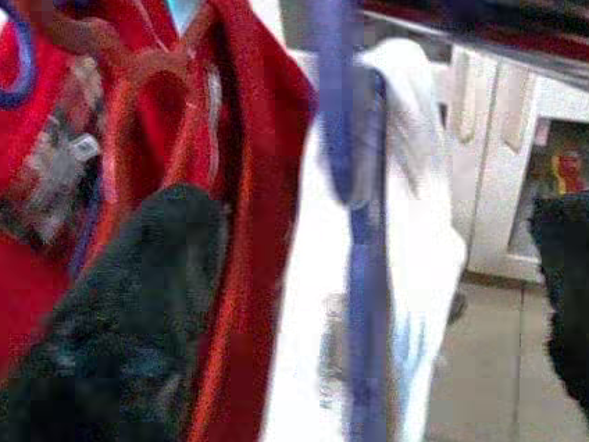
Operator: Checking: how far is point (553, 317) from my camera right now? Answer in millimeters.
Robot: Roughly 94 millimeters from the viewpoint.
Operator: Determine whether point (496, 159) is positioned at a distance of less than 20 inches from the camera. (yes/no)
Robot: no
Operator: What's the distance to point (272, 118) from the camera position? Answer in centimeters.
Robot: The camera is 27.9 centimeters from point (272, 118).
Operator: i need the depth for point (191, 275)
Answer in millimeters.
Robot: I'd estimate 89 millimeters.
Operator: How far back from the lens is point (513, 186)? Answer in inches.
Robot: 32.8 inches or so.
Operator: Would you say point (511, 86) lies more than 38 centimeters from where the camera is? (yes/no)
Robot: yes
